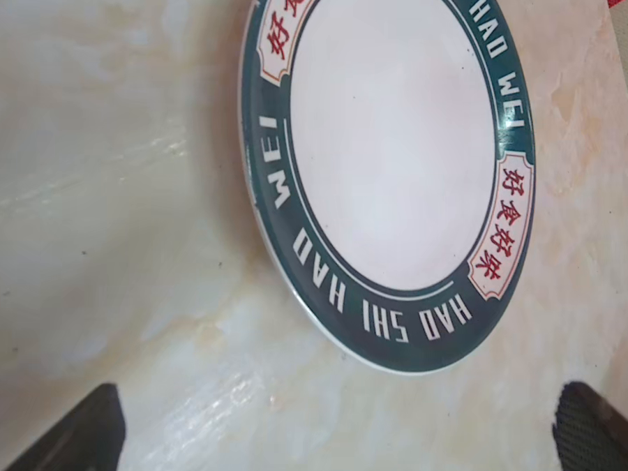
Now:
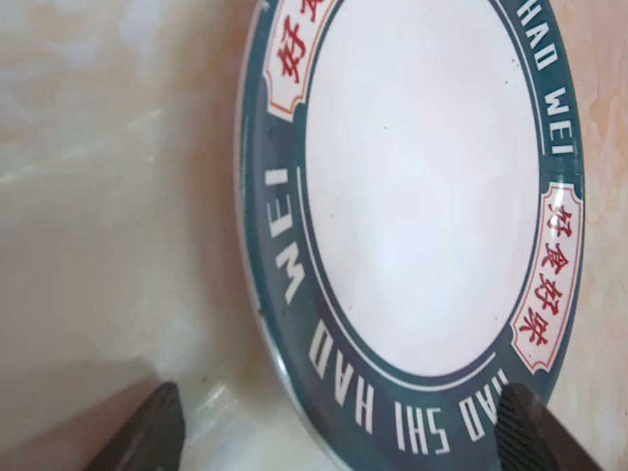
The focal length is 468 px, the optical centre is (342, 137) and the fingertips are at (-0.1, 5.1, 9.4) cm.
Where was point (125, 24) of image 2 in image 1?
[164, 18]
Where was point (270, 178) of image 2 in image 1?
[263, 122]
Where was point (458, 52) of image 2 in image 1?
[416, 43]
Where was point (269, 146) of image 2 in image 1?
[261, 99]
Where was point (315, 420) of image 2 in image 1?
[296, 287]
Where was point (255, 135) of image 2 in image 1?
[252, 91]
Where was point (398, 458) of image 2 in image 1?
[363, 337]
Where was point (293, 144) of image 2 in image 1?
[280, 103]
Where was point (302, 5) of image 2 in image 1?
[285, 4]
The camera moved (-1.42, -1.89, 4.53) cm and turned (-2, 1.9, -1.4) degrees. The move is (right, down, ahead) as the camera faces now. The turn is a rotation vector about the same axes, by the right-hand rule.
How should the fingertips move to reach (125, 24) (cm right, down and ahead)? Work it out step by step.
Same point in image 1: (164, 18)
Lens distortion: small, but non-square pixels can throw off triangulation
Depth by eye ~ 9.7 cm
Right of the camera = (x - centre x) * depth / focal length = (125 - 342) * 9.7 / 468 = -4.5 cm
Down from the camera = (y - centre y) * depth / focal length = (24 - 137) * 9.7 / 468 = -2.3 cm
Offset = (right, down, depth) - fingertips = (-4.5, -2.3, 9.7) - (-0.1, 5.1, 9.4) = (-4.4, -7.4, 0.3) cm
Would closing now pinch that exact spot? no
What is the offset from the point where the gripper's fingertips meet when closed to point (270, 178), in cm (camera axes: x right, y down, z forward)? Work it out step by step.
Same point in image 1: (263, 122)
Lens distortion: small
Without the rotation = (263, 122) rotated by (2, -1.9, 1.4) degrees = (247, 103)
Shift in y = 103 - 178 = -75 px
Pixels from centre = 103 - 137 = -34 px
Depth = (focal length * move down - pixels from centre * move ahead) / shift = (468 * (-1.89) - (-34) * 4.53) / (-75) = (-884.52 - (-154.02)) / (-75) = -730.5 / (-75) = 9.7 cm
Right of the camera = (x - centre x) * depth / focal length = (270 - 342) * 9.7 / 468 = -1.5 cm
Down from the camera = (y - centre y) * depth / focal length = (178 - 137) * 9.7 / 468 = 0.8 cm
Offset = (right, down, depth) - fingertips = (-1.5, 0.8, 9.7) - (-0.1, 5.1, 9.4) = (-1.4, -4.3, 0.3) cm
Would closing now pinch that exact spot? no
